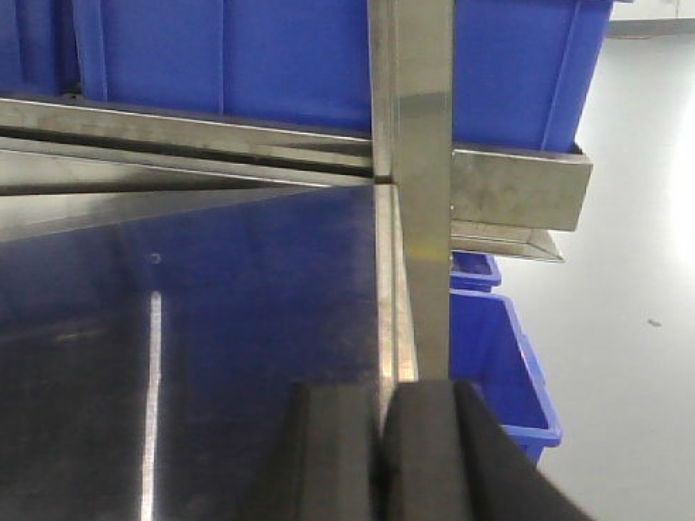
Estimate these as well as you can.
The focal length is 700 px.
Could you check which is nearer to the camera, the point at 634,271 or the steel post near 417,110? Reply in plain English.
Comparing the point at 634,271 and the steel post near 417,110, the smaller distance from the camera belongs to the steel post near 417,110.
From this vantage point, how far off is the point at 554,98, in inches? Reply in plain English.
The distance from the camera to the point at 554,98 is 23.9 in.
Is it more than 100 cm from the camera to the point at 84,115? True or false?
False.
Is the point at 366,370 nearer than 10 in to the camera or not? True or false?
False.
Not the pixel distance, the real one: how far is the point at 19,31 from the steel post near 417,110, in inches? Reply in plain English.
The distance of the point at 19,31 from the steel post near 417,110 is about 14.0 in.
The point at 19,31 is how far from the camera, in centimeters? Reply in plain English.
From the lens, the point at 19,31 is about 60.7 cm away.
